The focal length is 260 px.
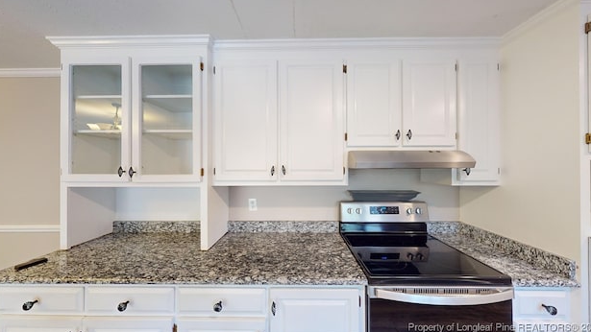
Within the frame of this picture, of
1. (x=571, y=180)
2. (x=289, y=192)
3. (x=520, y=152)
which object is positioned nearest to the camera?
(x=571, y=180)

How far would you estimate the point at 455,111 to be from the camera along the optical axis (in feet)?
5.68

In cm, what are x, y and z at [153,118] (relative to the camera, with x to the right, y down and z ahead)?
(-95, -32, 172)

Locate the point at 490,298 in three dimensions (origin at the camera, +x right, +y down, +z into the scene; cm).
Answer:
(92, 63, 123)

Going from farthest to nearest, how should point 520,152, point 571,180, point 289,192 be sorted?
1. point 289,192
2. point 520,152
3. point 571,180

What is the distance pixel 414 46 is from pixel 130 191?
7.99ft

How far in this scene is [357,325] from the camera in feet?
4.29

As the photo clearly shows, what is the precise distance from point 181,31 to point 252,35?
17.1 inches

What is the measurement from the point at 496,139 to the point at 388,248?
102 cm

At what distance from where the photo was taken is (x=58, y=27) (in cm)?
153

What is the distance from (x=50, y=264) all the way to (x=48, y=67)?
5.45ft

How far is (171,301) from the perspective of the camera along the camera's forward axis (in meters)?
1.32

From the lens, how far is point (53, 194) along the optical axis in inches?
86.0

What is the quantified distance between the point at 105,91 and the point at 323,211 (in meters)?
1.78

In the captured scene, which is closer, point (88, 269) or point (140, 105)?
point (88, 269)

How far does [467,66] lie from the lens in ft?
5.68

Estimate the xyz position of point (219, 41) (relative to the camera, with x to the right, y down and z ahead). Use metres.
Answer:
(-0.51, -0.84, 1.74)

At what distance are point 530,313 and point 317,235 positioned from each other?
125 centimetres

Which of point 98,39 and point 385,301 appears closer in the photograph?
point 385,301

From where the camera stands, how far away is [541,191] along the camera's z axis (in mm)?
1398

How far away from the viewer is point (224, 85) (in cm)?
176

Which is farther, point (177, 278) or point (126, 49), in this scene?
point (126, 49)

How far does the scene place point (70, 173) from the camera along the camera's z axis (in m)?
1.68
